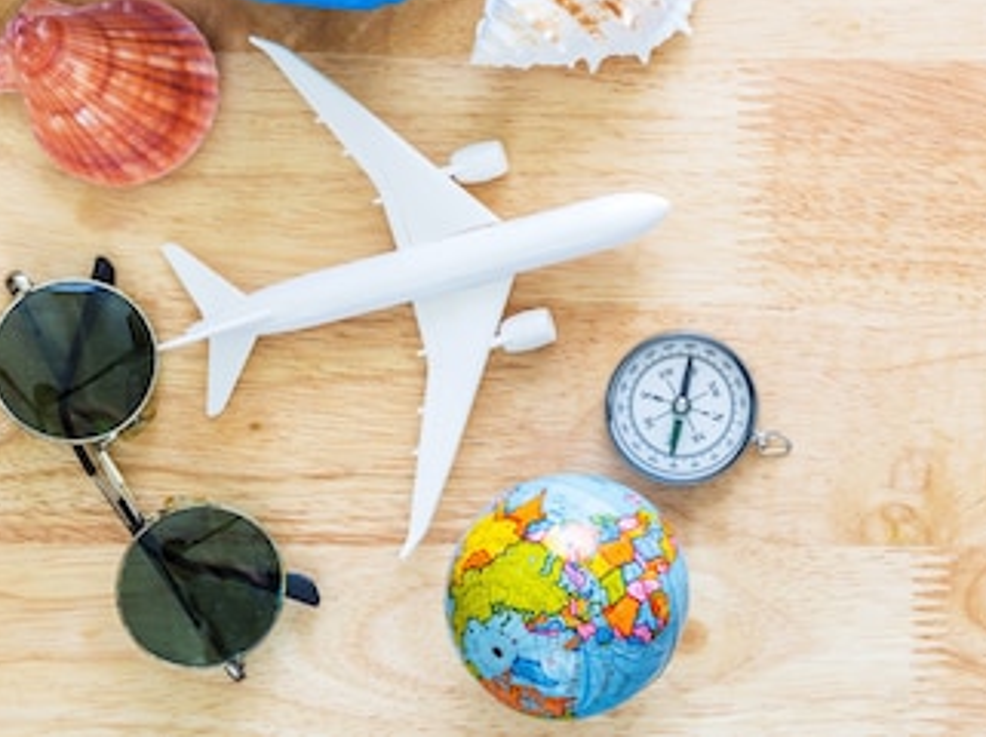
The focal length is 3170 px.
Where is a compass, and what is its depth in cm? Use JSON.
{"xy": [686, 409], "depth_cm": 95.2}
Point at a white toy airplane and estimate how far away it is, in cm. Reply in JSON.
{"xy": [422, 274], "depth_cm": 94.0}
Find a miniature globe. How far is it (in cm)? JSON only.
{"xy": [566, 597], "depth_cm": 87.7}
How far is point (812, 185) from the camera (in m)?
0.96
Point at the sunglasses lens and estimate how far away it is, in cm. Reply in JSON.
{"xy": [201, 588], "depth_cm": 93.9}
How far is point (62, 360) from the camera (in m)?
0.94
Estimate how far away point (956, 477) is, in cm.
96.7
